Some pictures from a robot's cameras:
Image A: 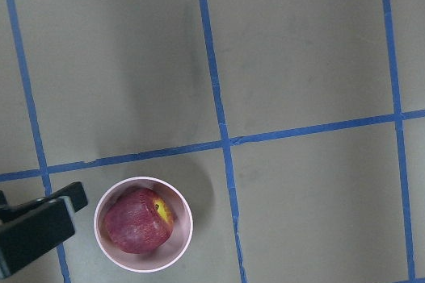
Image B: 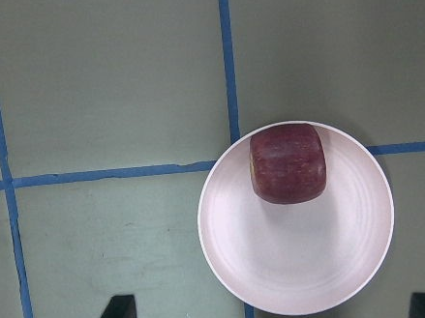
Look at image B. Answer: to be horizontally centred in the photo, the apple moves left.
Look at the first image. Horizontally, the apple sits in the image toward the left.
